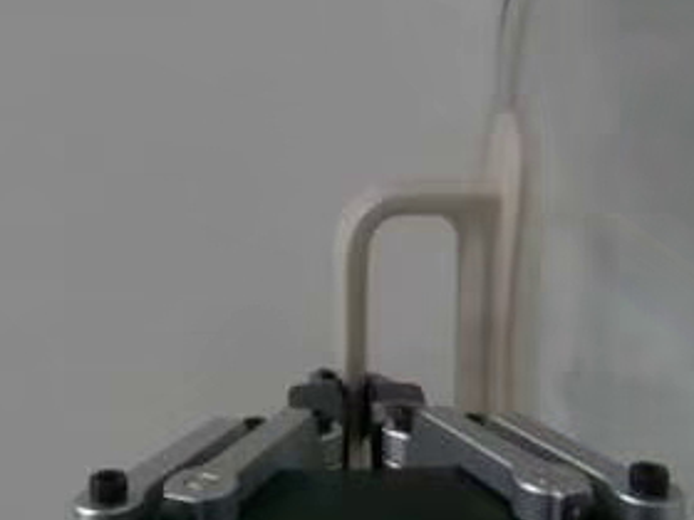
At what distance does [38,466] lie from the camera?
24.23 inches

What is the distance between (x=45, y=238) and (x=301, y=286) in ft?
0.614

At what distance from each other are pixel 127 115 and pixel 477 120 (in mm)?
244

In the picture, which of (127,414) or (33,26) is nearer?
(33,26)

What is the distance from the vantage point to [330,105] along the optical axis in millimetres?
560

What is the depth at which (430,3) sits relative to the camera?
545 millimetres

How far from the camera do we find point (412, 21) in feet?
1.796

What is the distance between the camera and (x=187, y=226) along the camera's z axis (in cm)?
57.7

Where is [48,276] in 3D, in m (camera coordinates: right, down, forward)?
(-0.218, 0.011, 0.584)

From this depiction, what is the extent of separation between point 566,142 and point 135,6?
302 millimetres

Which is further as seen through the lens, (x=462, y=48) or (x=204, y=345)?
(x=204, y=345)

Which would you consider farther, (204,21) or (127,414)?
(127,414)

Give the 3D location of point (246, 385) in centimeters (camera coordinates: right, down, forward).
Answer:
(-7.5, 9.1, 60.4)

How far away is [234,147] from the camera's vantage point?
0.566 meters

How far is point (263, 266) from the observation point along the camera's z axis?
585mm

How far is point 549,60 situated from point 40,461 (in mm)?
462

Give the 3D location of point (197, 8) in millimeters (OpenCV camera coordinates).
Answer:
(-104, -172, 544)

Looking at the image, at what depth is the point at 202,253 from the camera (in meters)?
0.582

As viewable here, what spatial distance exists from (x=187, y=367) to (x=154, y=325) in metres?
0.039

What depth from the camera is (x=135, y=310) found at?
0.591m

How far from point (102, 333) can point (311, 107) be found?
0.734 feet
